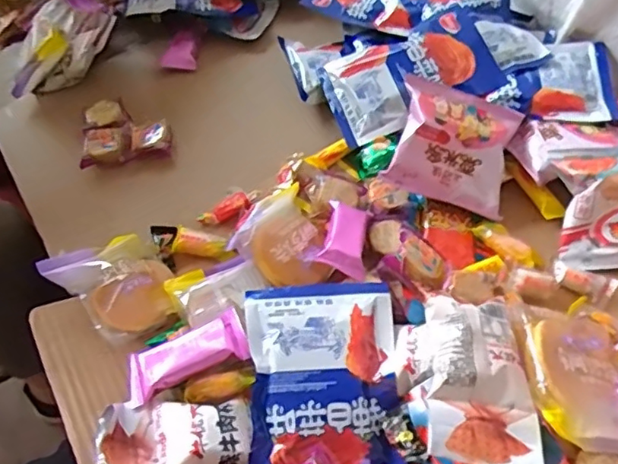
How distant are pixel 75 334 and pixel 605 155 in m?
0.490

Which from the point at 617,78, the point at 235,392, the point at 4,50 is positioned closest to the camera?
the point at 235,392

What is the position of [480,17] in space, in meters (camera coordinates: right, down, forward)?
(0.186, -0.233, 0.621)

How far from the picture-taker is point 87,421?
44.4cm

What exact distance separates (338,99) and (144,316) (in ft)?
1.023

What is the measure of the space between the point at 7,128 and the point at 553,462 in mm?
710

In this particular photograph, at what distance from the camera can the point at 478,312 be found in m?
0.422

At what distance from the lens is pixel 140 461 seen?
407mm

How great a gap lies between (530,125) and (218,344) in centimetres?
36.6

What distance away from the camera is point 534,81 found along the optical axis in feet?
1.917

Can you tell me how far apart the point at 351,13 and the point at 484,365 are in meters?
0.465

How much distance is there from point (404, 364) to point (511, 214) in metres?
0.213

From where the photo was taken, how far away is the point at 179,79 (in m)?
0.724

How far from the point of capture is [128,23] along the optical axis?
0.746 meters

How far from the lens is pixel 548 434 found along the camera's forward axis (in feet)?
1.291

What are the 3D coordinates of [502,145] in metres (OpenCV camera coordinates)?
(0.182, -0.081, 0.538)

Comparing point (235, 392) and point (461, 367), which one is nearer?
point (461, 367)

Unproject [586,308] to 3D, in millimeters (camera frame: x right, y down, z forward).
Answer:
(234, 65, 483)

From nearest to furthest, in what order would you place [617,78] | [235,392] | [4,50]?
[235,392], [617,78], [4,50]

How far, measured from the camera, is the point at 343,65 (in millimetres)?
644

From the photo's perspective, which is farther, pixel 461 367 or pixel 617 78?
pixel 617 78

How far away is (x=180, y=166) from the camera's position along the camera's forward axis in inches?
29.14

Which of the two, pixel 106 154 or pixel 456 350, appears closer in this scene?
pixel 456 350
